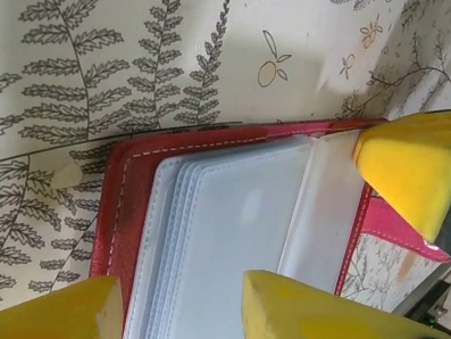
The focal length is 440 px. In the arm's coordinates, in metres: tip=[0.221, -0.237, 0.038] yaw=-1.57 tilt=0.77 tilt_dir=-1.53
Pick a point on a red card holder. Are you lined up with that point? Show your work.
Red card holder: pixel (133, 160)
Spot straight below the gripper: (136, 260)
Error right in the picture ≈ 0.003 m
Error up in the picture ≈ 0.025 m
Picture right, in the arm's axes = (cos(yaw), sin(yaw)) = (cos(-1.57), sin(-1.57)) = (0.001, -1.000)
Picture up, in the arm's axes = (-sin(yaw), cos(yaw)) = (1.000, 0.001)
Move = error right × picture right + error up × picture up = 0.003 × (0.001, -1.000) + 0.025 × (1.000, 0.001) = (0.025, -0.003) m
Target = tip + move = (0.221, -0.237) + (0.025, -0.003) = (0.246, -0.240) m
Length of the move = √(0.025² + (-0.003)²) = 0.025 m
Lined up (within 0.02 m)? 0.025 ≥ 0.02, so no
